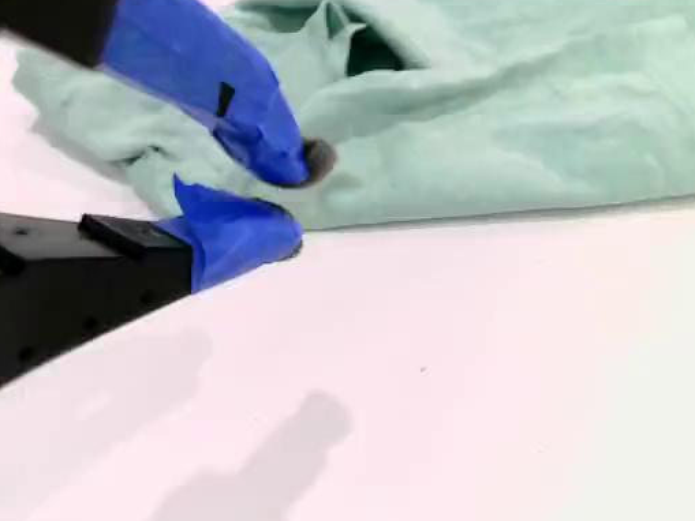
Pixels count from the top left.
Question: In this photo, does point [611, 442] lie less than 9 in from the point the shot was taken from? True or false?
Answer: true

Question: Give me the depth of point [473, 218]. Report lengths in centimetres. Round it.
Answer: 21

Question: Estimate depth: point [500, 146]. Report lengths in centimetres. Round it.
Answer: 21

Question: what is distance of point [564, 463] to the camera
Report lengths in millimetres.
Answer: 161

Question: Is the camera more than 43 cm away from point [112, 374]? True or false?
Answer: false

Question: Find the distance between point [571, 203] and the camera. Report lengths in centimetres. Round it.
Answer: 20

